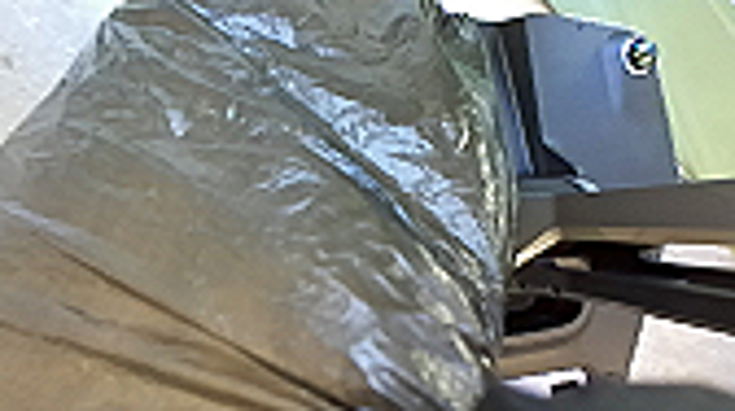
Estimate how far from the lens the spot at (417, 198) is.

Roughly 13.9 cm from the viewpoint.

From this vantage point, how far off is the spot at (426, 146)?

Approximately 14.8 cm.

How far back from the lens is the spot at (374, 168)?

I'd say 14.2 cm.

Which one is more distant from the lens: the spot at (579, 238) or the spot at (514, 59)?

The spot at (514, 59).

